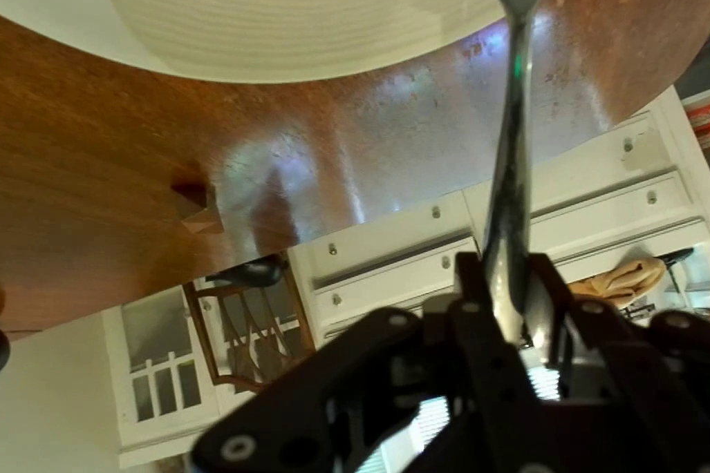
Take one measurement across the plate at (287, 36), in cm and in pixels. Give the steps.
Physical span: about 15.3 cm
Edges: (36, 32), (473, 32)
Span in pixels = 473 - 36 = 437 px
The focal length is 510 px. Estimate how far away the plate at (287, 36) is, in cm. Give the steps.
Depth = focal length * physical span / span in pixels = 510 * 15.3 / 437 = 17.9 cm
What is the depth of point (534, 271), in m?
0.151
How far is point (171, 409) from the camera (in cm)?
187.6
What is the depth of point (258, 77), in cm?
20.0
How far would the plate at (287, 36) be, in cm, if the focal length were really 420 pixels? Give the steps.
Depth = focal length * physical span / span in pixels = 420 * 15.3 / 437 = 14.7 cm
